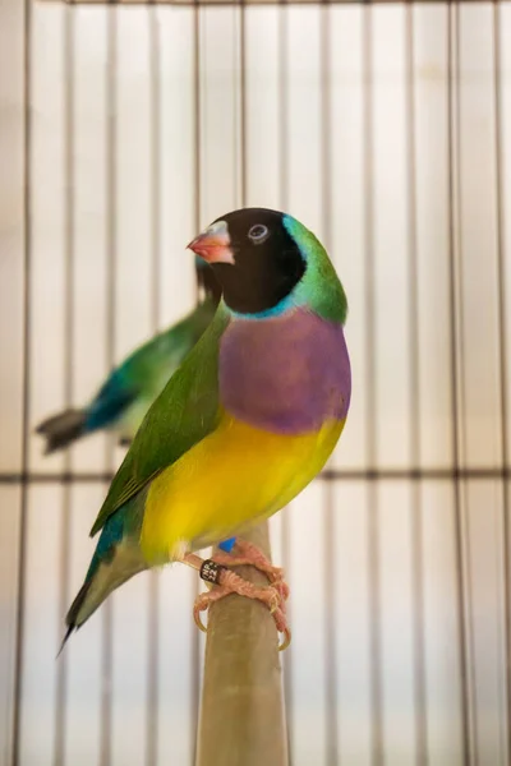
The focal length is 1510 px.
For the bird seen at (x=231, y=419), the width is 1.8 inches.
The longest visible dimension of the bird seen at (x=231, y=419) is 4.8 inches.
